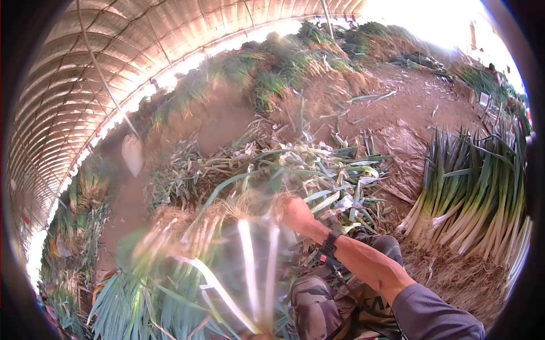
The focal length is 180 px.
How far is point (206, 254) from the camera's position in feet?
2.127

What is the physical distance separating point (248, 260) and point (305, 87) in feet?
5.492

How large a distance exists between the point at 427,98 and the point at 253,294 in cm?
209.6

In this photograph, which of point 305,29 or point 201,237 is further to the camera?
point 305,29

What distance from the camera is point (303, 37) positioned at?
1.925 metres

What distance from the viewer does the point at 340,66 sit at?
61.79 inches

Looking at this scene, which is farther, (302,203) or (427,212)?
(427,212)

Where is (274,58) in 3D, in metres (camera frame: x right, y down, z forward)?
(0.019, -1.467, 1.804)

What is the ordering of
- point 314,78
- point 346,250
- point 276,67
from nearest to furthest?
point 346,250, point 314,78, point 276,67

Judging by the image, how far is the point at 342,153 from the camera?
114.0 centimetres

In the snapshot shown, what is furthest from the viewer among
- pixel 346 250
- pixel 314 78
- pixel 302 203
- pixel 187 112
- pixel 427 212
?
pixel 187 112

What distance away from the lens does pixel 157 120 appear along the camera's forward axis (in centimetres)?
211.0

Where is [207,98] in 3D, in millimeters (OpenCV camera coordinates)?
(-865, -1047, 2039)

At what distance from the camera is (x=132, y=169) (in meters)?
1.848

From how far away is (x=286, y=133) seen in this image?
1.480 meters

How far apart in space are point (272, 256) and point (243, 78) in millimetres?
2209

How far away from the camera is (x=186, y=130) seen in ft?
6.789

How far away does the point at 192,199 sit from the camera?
1332 millimetres

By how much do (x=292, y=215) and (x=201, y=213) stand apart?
1.615 feet

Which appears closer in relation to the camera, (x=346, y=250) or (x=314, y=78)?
(x=346, y=250)

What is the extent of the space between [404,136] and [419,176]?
1.279 ft

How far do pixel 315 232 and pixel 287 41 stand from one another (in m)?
2.287

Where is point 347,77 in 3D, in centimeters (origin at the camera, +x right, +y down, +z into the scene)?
(79.6, -107.1, 152.7)
